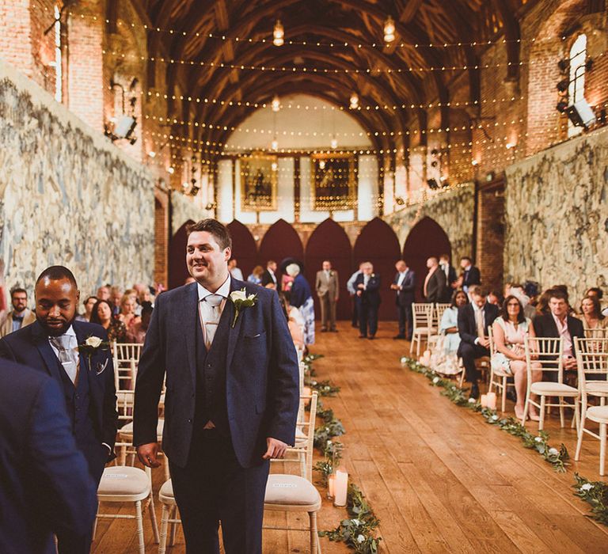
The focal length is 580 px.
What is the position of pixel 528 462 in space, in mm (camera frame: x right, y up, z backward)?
(1719, -1422, -4457)

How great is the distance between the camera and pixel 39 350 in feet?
7.05

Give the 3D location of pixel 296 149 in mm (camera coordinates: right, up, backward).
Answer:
(-299, 5091, -23172)

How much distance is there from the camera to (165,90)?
551 inches

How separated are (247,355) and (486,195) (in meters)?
12.5

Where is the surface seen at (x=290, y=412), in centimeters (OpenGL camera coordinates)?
(-5, -48, -204)

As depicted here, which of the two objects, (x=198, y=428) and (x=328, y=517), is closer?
(x=198, y=428)

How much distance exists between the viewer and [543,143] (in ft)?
36.2

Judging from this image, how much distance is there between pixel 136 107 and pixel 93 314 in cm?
738

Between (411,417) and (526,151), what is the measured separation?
736cm

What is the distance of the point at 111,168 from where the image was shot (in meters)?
9.33

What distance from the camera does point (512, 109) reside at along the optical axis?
12.0 m

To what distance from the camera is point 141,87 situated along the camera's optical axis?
11.8 m

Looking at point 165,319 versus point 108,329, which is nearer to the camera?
point 165,319

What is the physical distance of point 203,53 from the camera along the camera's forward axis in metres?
17.0

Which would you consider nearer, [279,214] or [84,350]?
[84,350]

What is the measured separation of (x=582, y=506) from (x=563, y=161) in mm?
7085

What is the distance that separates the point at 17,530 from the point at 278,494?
1594mm

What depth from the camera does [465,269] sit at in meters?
10.6

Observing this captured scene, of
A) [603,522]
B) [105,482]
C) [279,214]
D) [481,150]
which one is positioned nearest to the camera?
[105,482]

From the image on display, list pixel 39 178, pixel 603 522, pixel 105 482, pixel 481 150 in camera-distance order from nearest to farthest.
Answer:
1. pixel 105 482
2. pixel 603 522
3. pixel 39 178
4. pixel 481 150

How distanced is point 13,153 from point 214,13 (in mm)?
10821

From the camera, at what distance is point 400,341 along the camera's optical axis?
11.5 metres
